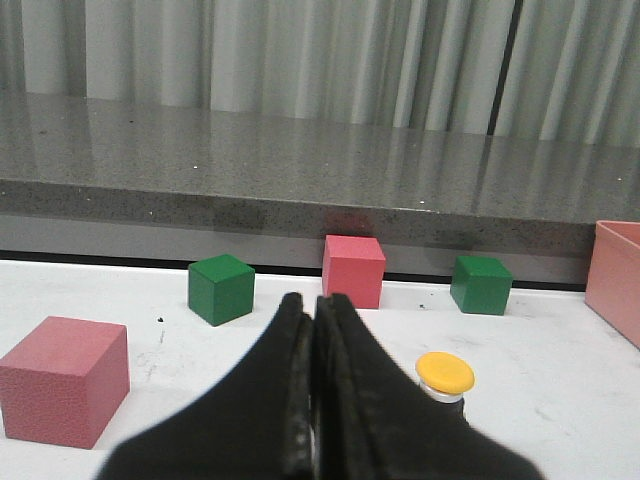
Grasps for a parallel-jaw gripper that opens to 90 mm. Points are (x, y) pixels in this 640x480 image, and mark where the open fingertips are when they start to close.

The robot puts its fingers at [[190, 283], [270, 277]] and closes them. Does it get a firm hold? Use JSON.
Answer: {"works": false, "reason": "slips"}

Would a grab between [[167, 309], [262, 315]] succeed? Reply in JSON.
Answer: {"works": false, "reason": "slips"}

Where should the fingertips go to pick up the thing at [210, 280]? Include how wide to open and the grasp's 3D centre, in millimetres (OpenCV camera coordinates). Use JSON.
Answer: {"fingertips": [[185, 283], [260, 304]], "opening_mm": 86, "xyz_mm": [-100, 76, 496]}

